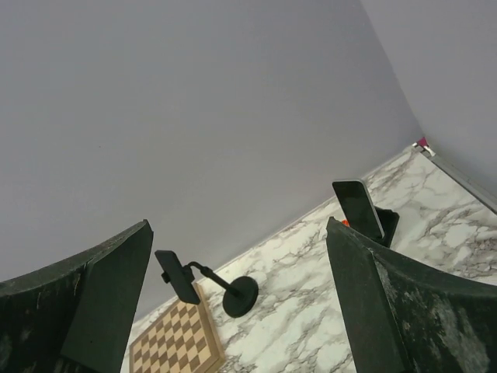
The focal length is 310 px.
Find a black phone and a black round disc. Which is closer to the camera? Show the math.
Black phone: at (180, 280), depth ≈ 67.1 cm
Black round disc: at (237, 306), depth ≈ 77.7 cm
Compare the depths: 67.1 < 77.7
Closer to the camera: black phone
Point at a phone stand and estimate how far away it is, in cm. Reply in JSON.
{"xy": [389, 217], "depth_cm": 66.9}
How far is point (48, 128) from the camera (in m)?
0.67
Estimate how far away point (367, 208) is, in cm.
59.4
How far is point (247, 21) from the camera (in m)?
0.59
